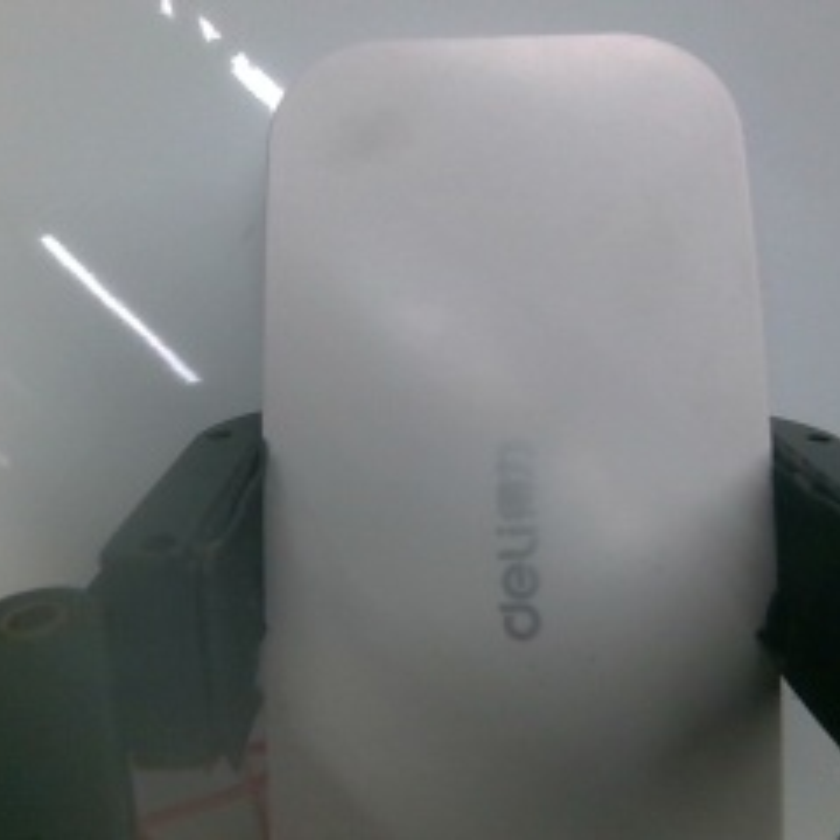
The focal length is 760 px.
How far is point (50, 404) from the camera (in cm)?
12.6
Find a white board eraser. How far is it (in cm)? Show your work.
Location: (519, 684)
Opposite edges: (267, 437), (768, 437)
Apparent size = 768 - 267 = 501 px
Real size: about 5.9 cm
Depth = focal length * real size / apparent size = 760 * 5.9 / 501 = 9.0 cm
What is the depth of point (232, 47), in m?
0.127
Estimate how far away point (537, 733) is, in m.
0.085
